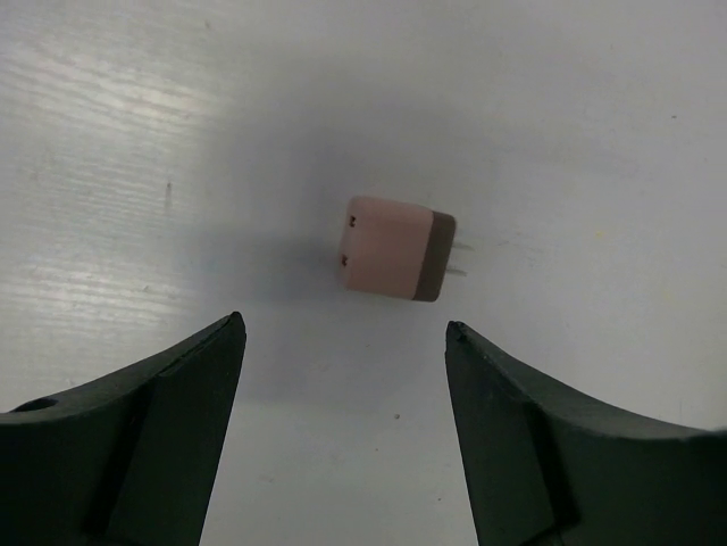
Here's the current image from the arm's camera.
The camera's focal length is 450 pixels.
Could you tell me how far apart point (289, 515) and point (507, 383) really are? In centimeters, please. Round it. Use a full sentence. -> Measured point to point, point (289, 515) and point (507, 383) are 20 cm apart.
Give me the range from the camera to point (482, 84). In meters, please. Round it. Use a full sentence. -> From the viewpoint of this photo, point (482, 84) is 0.20 m away.
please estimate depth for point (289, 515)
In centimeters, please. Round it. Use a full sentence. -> The estimated depth of point (289, 515) from the camera is 25 cm.
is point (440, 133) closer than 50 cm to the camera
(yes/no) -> Yes.
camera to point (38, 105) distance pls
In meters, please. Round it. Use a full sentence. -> The z-distance from the camera to point (38, 105) is 0.16 m.
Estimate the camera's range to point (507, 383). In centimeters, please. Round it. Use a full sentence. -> The distance between the lens and point (507, 383) is 9 cm.
